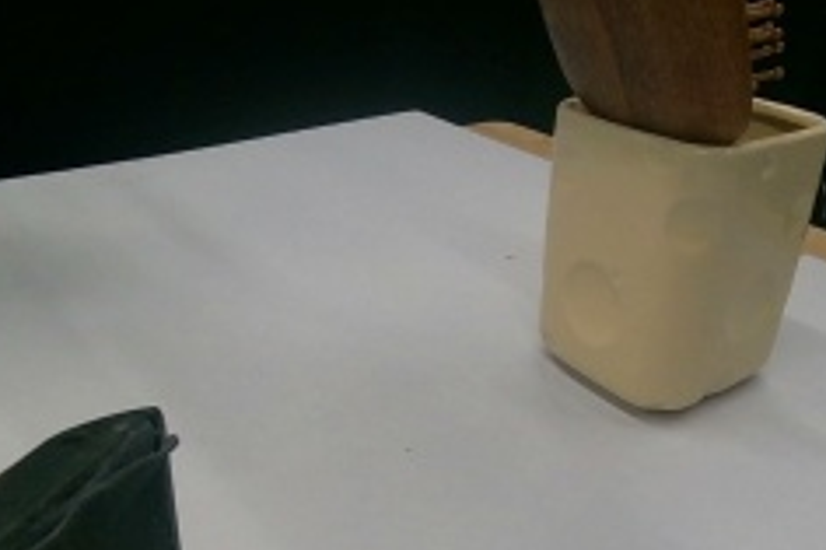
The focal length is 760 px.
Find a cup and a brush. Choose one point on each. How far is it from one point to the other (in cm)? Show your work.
Cup: at (673, 253), depth ≈ 26.4 cm
Brush: at (663, 43), depth ≈ 23.3 cm
Difference across the image ≈ 6.0 cm
Depth difference = 26.4 − 23.3 = 3.1 cm
Distance = √(difference across the image² + depth difference²) = √(6.0² + 3.1²) = 6.8 cm
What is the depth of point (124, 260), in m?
0.418
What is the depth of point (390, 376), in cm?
33.1
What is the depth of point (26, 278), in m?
0.399
